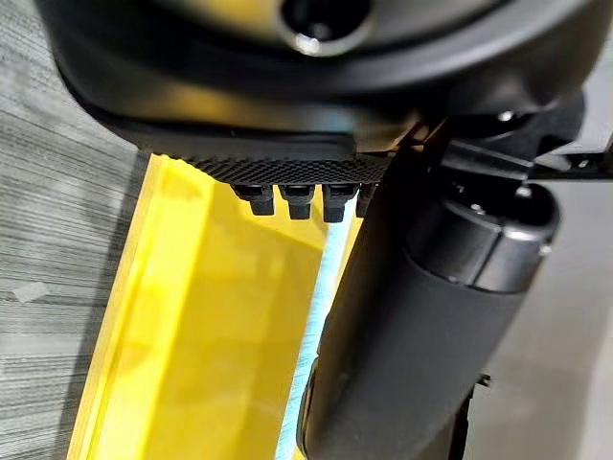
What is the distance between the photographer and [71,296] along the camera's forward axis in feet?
1.759

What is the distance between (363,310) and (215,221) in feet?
1.588

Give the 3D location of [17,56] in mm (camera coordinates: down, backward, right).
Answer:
(-291, -426, -462)

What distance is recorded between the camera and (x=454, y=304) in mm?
63

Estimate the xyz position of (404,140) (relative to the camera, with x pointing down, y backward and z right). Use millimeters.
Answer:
(-22, -61, 18)

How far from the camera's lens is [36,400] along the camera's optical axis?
0.522m

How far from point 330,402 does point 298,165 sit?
0.073 metres

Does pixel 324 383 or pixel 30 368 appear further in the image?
pixel 30 368

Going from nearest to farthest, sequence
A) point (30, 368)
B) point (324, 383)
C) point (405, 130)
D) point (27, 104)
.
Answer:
point (405, 130)
point (324, 383)
point (27, 104)
point (30, 368)

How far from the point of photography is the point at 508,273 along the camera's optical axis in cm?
5.9

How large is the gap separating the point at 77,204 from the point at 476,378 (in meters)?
0.656

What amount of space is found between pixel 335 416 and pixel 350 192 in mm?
103

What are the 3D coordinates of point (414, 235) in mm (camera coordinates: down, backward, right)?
(-2, -60, 20)

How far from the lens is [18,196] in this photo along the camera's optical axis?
1.506 feet

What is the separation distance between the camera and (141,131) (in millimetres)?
61

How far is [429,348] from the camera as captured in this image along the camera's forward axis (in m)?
0.070

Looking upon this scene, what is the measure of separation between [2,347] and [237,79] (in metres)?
0.693

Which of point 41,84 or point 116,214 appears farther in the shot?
point 116,214

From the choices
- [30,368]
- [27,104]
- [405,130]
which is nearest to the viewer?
[405,130]

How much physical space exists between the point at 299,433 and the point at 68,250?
602 millimetres

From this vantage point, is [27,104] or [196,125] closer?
[196,125]

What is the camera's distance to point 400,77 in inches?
1.82

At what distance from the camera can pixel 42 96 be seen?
0.458 metres
